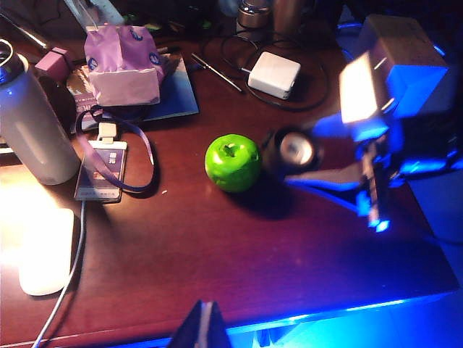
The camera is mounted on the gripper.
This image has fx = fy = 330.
Left or right: where is the cap relative to the jaws?
(A) right
(B) left
A
Distance from the jaw tips to the cap along the approach axis?
(A) 13.7 cm
(B) 7.2 cm
(C) 25.8 cm
C
Would a 20 cm advance of the TCP along its approach vector fall short of the apple?
(A) No
(B) Yes
B
